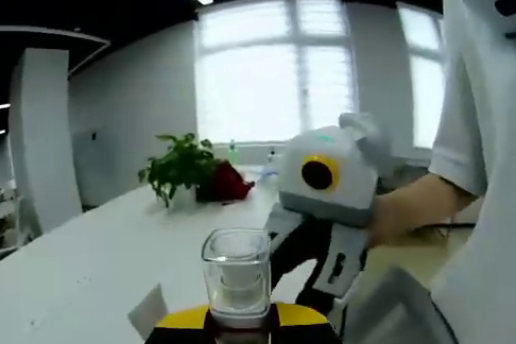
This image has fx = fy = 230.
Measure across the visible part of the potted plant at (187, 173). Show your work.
Physical size ~ 25.0 cm
Opposite edges: (157, 157), (205, 183)
Apparent size = sqrt((205 - 157)**2 + (183 - 157)**2) = 55 px
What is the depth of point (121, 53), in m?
2.39
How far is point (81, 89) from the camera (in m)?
2.69
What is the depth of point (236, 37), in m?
2.07
